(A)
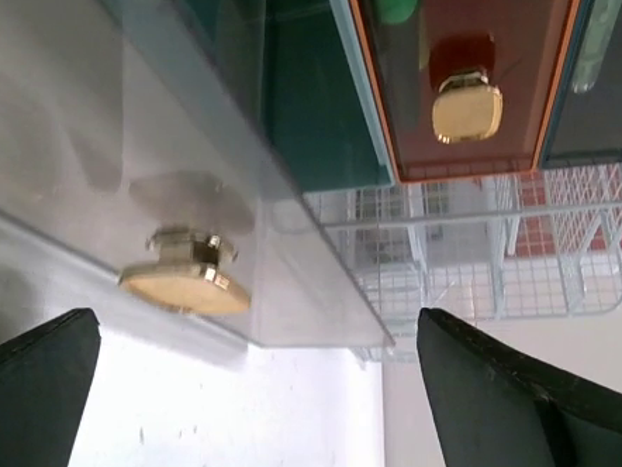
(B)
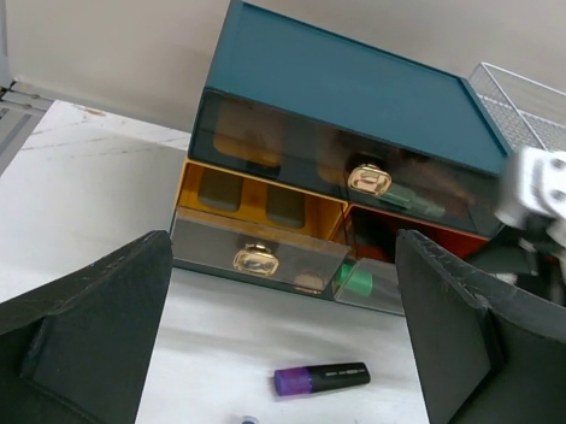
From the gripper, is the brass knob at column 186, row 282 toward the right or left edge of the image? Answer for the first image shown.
Left

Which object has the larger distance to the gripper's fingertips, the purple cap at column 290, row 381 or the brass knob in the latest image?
The purple cap

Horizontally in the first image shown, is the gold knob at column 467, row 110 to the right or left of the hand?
Right

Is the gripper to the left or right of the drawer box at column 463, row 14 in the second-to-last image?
Left

